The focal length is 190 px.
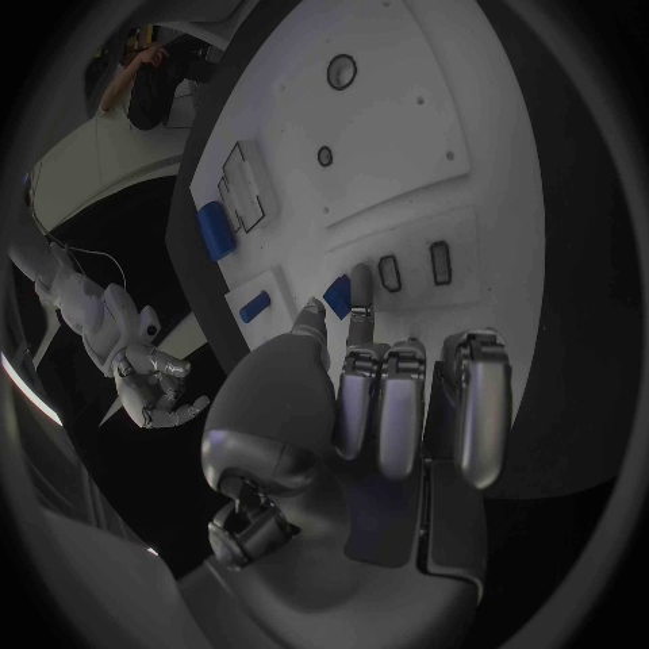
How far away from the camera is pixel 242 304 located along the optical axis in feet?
0.862

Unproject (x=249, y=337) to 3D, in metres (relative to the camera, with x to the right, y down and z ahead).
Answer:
(-0.134, 0.016, 0.298)

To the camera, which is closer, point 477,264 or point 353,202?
point 477,264

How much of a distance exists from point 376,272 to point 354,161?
0.067m

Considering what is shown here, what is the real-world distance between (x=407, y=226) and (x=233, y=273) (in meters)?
0.255

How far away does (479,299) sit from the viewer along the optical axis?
101 millimetres

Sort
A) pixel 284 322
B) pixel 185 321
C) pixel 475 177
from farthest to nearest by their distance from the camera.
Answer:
pixel 185 321, pixel 284 322, pixel 475 177

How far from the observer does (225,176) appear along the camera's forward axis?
159 millimetres

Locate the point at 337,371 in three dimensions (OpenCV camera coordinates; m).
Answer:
(0.012, 0.047, 0.232)

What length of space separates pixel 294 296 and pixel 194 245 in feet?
0.986

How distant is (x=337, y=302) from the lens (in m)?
0.138

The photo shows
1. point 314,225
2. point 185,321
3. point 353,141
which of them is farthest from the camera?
point 185,321

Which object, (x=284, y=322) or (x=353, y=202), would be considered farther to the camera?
(x=284, y=322)

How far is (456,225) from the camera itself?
0.090 metres

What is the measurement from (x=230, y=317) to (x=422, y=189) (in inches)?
14.77

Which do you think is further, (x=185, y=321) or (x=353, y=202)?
(x=185, y=321)

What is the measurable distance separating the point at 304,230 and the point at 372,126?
0.094m

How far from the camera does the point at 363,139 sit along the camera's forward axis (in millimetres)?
95

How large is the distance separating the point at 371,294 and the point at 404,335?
0.055 metres

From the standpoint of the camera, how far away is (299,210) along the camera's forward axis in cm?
15.5

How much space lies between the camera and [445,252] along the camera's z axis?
0.331 ft

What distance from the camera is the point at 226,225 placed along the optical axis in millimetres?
209

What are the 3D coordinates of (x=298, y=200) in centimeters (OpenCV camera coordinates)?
(-2.7, -9.0, 15.1)
